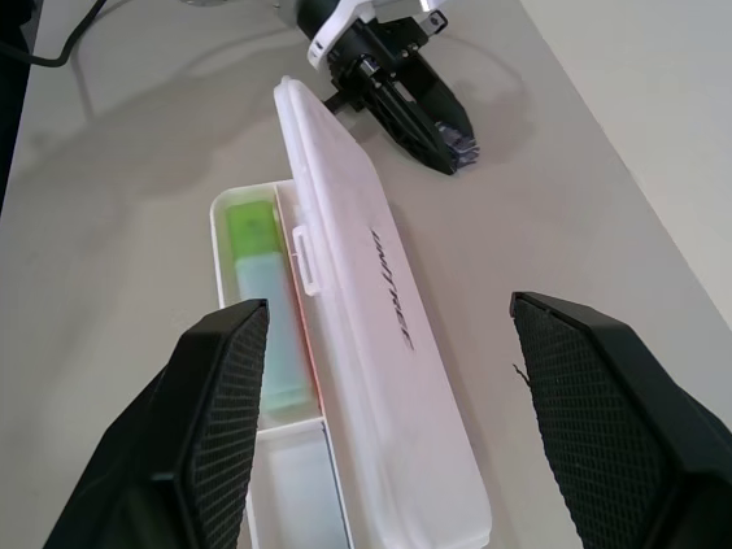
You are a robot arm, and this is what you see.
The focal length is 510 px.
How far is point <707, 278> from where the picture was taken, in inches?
12.8

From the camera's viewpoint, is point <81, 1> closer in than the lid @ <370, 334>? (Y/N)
N.

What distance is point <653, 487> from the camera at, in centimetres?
6.2

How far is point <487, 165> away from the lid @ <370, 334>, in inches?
8.4

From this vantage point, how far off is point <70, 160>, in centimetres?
32.5

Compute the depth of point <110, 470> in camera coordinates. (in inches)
2.4

